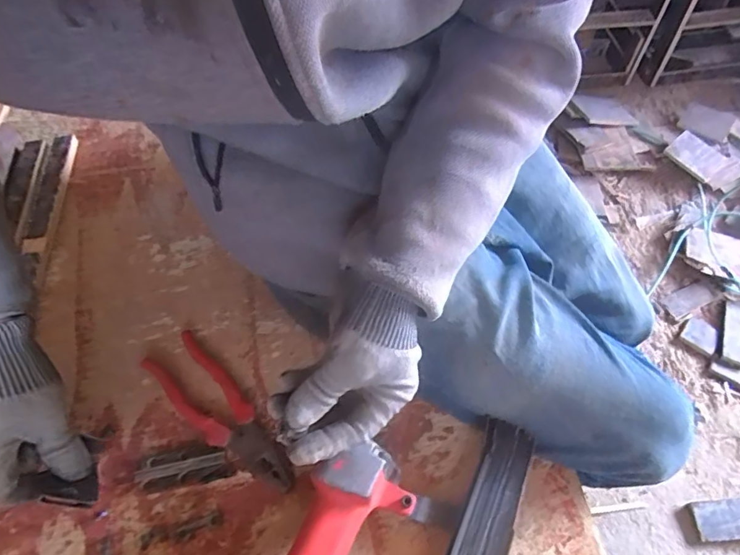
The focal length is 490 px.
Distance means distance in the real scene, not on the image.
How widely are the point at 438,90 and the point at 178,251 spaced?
0.378 m

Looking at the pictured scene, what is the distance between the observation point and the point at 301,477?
1.458ft

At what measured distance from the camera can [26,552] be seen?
1.457ft

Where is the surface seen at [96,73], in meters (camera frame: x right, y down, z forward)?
(-0.127, -0.096, 0.246)

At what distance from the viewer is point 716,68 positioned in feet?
5.305

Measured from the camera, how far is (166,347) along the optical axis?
0.534m

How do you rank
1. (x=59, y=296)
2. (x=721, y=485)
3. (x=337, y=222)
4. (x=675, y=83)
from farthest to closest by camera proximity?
1. (x=675, y=83)
2. (x=721, y=485)
3. (x=59, y=296)
4. (x=337, y=222)

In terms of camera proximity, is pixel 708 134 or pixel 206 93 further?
pixel 708 134

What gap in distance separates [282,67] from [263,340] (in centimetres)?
34.6

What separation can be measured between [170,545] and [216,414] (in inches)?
4.30

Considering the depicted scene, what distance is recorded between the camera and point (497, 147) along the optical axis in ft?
1.155

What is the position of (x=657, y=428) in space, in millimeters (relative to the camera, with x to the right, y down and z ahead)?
(249, 130, 405)

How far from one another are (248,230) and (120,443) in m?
0.237

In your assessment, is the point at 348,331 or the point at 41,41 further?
the point at 348,331

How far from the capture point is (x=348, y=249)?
0.356 m

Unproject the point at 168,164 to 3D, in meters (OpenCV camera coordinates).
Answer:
(-0.256, -0.145, 0.663)

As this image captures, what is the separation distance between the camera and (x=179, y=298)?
1.854 ft

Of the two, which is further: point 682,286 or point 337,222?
point 682,286

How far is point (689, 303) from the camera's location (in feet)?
3.991

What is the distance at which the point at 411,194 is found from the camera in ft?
1.142

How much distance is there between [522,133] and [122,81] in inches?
10.16

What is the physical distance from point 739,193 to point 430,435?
4.646ft

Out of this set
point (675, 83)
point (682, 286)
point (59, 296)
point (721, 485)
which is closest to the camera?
point (59, 296)
